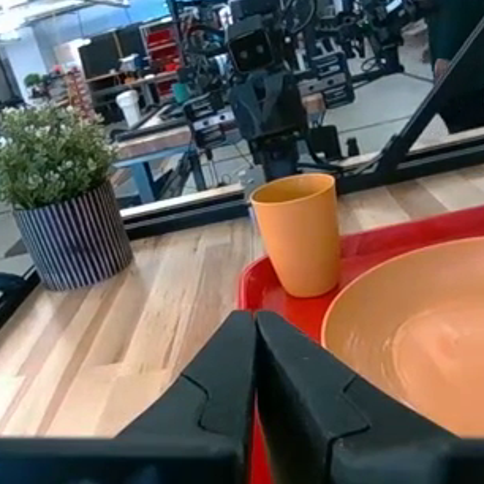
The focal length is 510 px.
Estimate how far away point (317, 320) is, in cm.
45.5
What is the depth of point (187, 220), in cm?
78.4
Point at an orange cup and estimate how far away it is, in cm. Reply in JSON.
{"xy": [299, 241], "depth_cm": 45.9}
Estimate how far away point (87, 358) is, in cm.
50.7
